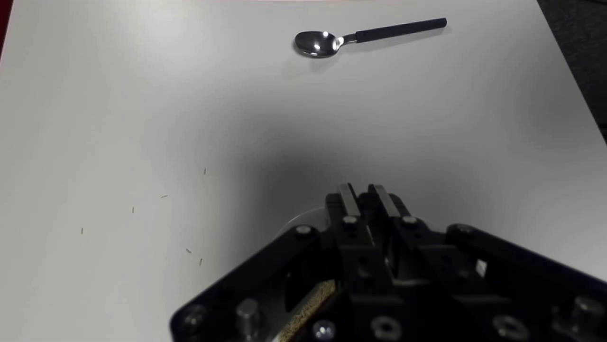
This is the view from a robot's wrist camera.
[INFO] distance camera to the spot at pixel (26,54): 48.2 cm
[INFO] the spot at pixel (515,77) z-depth: 37.7 cm
[INFO] depth of the spot at pixel (451,211): 33.7 cm
[INFO] measured depth of the spot at pixel (307,204): 35.8 cm
[INFO] the spot at pixel (189,250) distance from lens: 35.8 cm
[INFO] sensor-to-spot at pixel (150,144) distance: 40.7 cm
[INFO] distance the spot at pixel (307,204) to the spot at pixel (451,211): 15.0 cm
